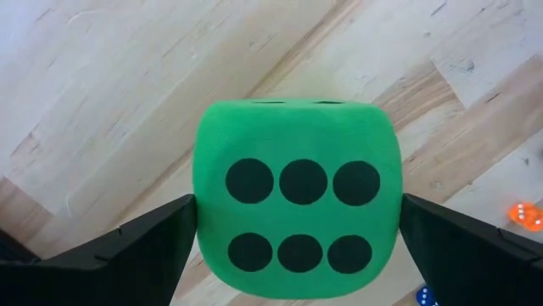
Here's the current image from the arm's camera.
In camera coordinates, the green die at (296, 208) has a depth of 3.8 in.
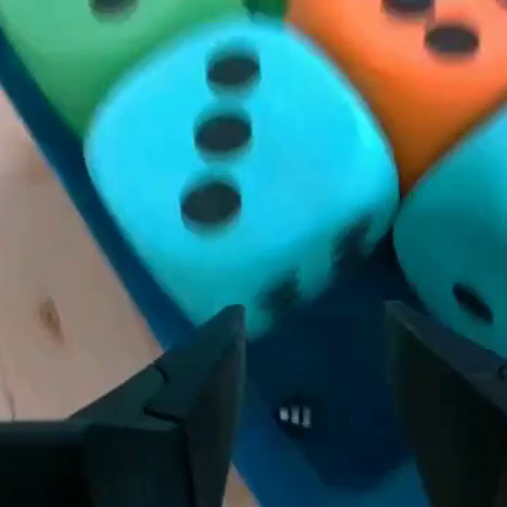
In camera coordinates, the teal cube at (233, 155) has a depth of 5.1 in.
